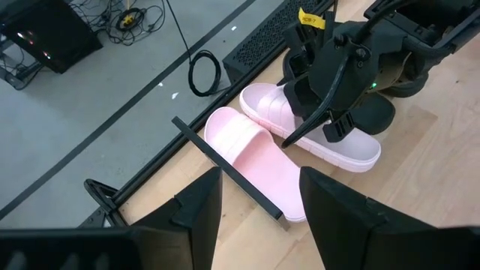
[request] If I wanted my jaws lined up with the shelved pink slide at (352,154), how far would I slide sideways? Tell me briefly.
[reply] It's 0.165 m to the right.
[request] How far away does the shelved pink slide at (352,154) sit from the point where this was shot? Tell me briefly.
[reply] Roughly 0.383 m.
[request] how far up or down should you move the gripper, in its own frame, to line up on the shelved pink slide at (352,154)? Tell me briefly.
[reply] You'd move 0.100 m down.
